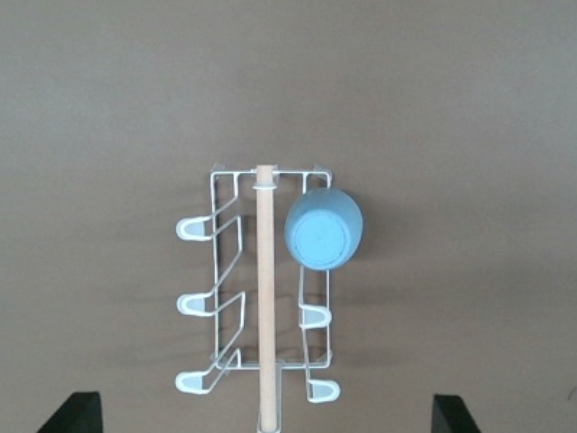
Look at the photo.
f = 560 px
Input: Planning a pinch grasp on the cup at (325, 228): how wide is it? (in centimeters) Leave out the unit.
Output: 7.1
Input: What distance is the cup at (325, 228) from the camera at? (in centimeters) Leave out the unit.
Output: 47.7
